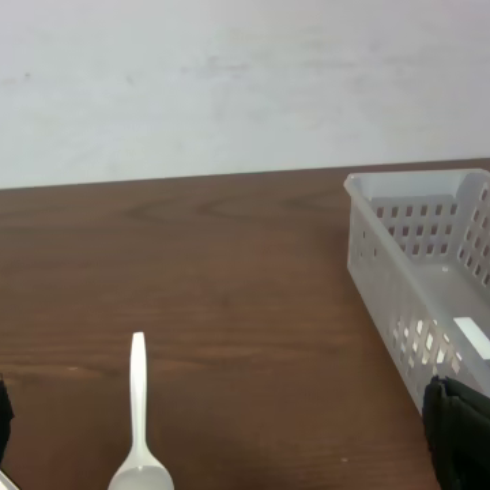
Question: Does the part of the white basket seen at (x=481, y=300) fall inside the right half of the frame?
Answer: yes

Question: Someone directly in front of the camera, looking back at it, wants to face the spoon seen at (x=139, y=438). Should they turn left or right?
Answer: right

